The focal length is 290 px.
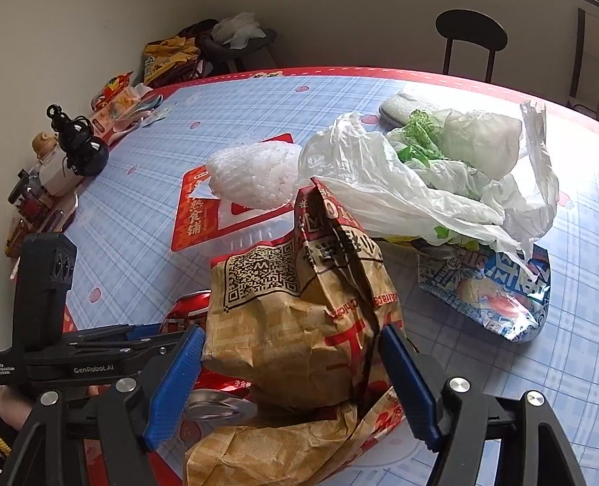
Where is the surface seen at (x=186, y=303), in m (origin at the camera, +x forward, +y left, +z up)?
(0.218, 0.091, -0.049)

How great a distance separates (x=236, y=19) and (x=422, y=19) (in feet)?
2.551

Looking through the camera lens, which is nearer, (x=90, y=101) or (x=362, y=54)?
(x=90, y=101)

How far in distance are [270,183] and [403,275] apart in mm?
133

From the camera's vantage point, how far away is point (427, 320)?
205 millimetres

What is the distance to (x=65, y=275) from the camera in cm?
14.3

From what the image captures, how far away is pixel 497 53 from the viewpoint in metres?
0.794

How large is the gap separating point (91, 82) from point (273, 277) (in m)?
1.266

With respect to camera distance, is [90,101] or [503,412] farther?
[90,101]

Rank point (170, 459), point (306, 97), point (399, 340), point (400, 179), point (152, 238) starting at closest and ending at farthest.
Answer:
1. point (399, 340)
2. point (400, 179)
3. point (170, 459)
4. point (152, 238)
5. point (306, 97)

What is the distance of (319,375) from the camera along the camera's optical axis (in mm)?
119

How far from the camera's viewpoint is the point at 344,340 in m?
0.115

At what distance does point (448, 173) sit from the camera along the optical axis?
0.174 m

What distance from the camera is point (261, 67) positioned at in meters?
1.246

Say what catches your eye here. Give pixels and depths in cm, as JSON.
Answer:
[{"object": "crumpled brown paper bag", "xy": [292, 338], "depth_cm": 11.8}]

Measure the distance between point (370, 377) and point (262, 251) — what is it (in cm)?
8.5

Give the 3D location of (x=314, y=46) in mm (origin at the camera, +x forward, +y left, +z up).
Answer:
(1143, -79, 930)

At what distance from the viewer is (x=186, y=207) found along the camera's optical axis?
0.298 meters
